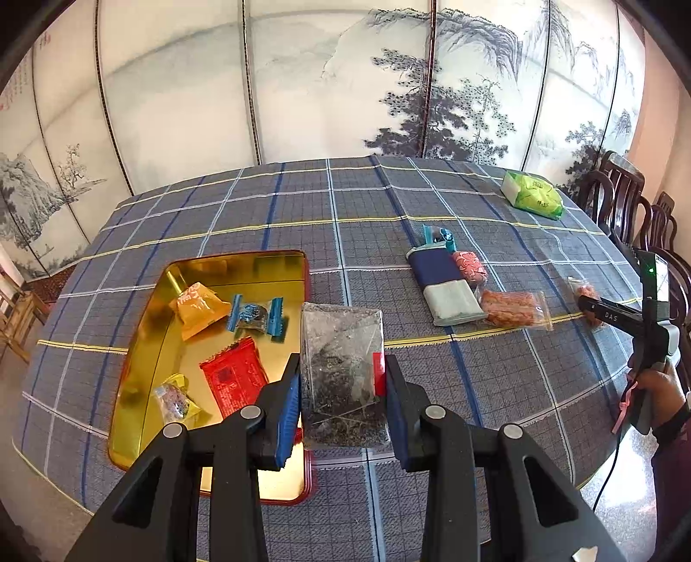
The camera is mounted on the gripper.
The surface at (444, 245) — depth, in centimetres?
34.0 centimetres
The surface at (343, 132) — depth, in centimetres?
66.8 centimetres
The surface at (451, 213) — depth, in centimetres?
42.8 centimetres
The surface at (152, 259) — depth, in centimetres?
35.2 centimetres
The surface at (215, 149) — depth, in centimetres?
64.5 centimetres
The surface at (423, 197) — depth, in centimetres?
46.0 centimetres
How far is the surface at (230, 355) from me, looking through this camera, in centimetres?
23.7 centimetres
